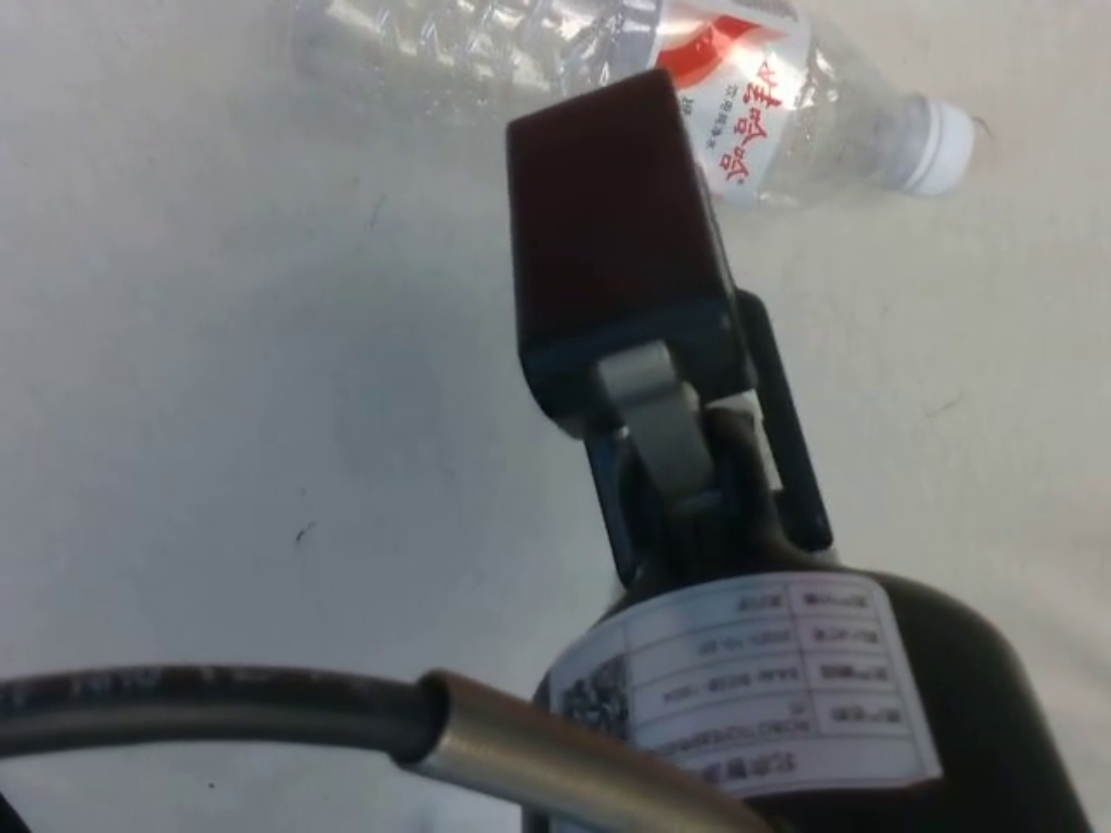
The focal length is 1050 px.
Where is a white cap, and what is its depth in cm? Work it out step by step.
Position in the image: (950, 137)
Edges: (923, 147), (968, 159)
Apparent span = sqrt((968 - 923)^2 + (159 - 147)^2) = 47 px
Real span: about 1.7 cm
Depth = focal length * real span / apparent span = 1050 * 1.7 / 47 = 38.0 cm
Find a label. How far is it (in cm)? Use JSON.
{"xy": [735, 56], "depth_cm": 32.2}
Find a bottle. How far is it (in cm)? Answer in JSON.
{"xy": [792, 117], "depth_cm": 33.1}
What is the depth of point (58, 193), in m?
0.40
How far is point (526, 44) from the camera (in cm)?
31.6
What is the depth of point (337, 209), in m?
0.41
